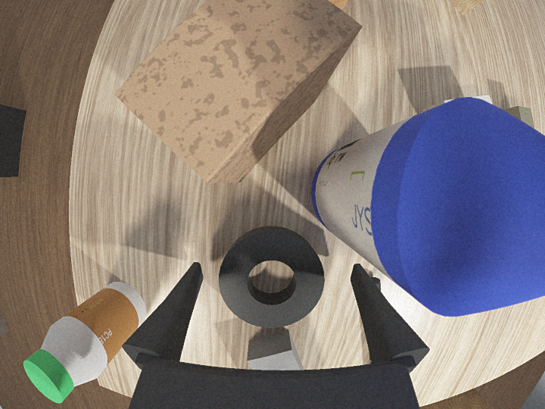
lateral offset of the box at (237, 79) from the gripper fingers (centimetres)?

1.3 centimetres to the left

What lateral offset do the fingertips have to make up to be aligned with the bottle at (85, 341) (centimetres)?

10.9 centimetres to the left

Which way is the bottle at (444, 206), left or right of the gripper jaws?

right

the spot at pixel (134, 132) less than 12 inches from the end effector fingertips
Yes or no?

yes

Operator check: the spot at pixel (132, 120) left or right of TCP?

left

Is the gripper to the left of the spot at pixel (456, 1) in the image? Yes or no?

yes

